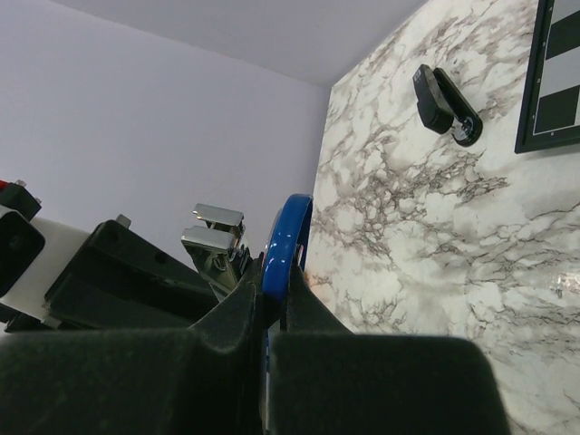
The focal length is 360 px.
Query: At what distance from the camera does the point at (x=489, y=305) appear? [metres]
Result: 0.353 metres
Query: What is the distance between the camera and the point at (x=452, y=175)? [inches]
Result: 17.3 inches
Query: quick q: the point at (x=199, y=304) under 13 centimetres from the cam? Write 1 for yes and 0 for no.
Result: 0
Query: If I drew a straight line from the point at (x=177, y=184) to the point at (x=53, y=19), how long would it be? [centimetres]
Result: 42.7 centimetres
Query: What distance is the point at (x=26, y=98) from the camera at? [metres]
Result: 0.724 metres
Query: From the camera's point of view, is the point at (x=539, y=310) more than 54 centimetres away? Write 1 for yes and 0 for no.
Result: 0
